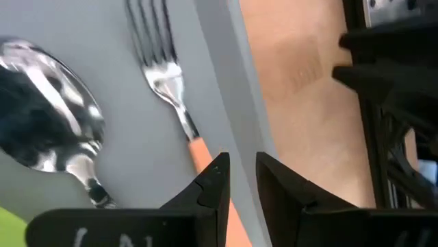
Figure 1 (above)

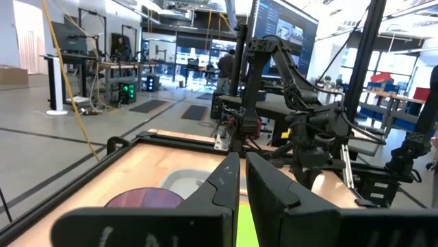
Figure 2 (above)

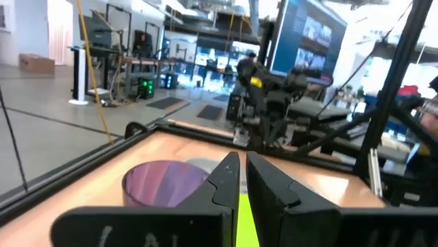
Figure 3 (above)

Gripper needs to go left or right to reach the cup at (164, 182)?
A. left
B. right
A

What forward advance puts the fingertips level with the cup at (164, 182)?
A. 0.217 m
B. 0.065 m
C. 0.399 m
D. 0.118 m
D

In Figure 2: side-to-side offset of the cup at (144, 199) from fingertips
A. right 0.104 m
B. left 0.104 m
B

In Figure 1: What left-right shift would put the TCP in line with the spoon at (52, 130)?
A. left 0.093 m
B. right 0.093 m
A

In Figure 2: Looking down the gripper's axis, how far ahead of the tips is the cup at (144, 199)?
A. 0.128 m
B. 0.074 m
A

